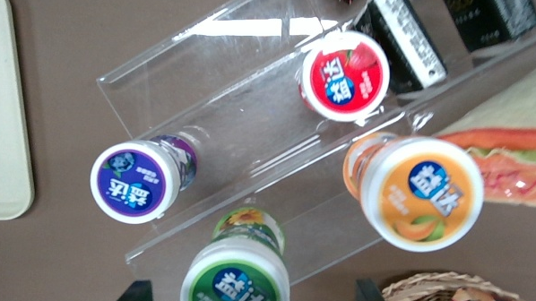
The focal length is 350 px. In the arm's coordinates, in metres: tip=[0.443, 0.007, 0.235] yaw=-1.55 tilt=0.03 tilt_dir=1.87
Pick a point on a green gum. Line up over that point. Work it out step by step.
Green gum: at (237, 284)
Spot straight below the gripper: (260, 268)
Error right in the picture ≈ -0.012 m
Error up in the picture ≈ -0.008 m
Picture right, in the arm's axes = (cos(yaw), sin(yaw)) = (cos(-1.55), sin(-1.55)) = (0.021, -1.000)
Picture up, in the arm's axes = (-sin(yaw), cos(yaw)) = (1.000, 0.021)
Move = error right · picture right + error up · picture up = -0.012 · (0.021, -1.000) + (-0.008) · (1.000, 0.021) = (-0.008, 0.012) m
Target = tip + move = (0.443, 0.007) + (-0.008, 0.012) = (0.435, 0.019) m
Distance to move = √((-0.008)² + 0.012²) = 0.014 m
Lined up already (within 0.02 m)? 0.014 < 0.02, so yes
